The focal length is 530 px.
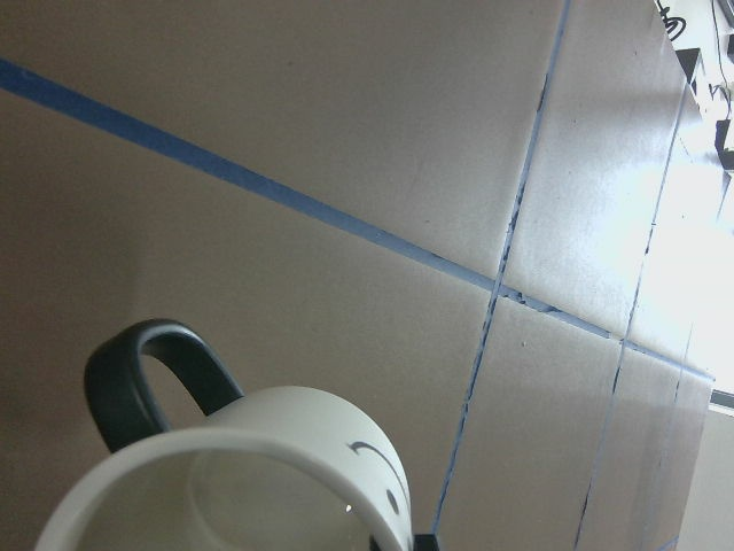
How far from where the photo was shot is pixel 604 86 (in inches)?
22.21

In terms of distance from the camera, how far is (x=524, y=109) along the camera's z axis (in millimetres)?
452

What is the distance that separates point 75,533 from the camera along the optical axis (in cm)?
10.9

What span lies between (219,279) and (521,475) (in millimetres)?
436

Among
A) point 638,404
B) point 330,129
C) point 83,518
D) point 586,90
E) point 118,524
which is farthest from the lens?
point 638,404

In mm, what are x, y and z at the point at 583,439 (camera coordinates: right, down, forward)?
(278, 207, 684)

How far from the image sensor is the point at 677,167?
0.796m

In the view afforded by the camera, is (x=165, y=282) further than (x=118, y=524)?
Yes

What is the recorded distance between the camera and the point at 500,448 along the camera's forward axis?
521 millimetres

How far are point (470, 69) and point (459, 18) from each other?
3.5 centimetres

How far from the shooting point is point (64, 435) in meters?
0.224

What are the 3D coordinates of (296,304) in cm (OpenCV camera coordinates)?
(-4.0, 1.5, 30.5)

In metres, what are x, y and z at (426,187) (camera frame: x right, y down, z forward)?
(0.041, -0.063, 0.373)

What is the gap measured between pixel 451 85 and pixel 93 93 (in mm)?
244

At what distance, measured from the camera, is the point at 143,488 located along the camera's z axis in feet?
0.474

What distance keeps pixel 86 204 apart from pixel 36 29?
6.6 centimetres

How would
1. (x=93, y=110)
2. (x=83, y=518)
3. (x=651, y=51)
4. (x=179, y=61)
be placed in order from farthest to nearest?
1. (x=651, y=51)
2. (x=179, y=61)
3. (x=93, y=110)
4. (x=83, y=518)

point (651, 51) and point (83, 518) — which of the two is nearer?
point (83, 518)

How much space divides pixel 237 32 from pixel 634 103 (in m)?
0.547

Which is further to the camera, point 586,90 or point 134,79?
point 586,90

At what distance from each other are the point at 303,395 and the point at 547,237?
1.375 feet

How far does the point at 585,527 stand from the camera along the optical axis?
74.8 cm

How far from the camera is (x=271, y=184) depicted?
28.0 cm
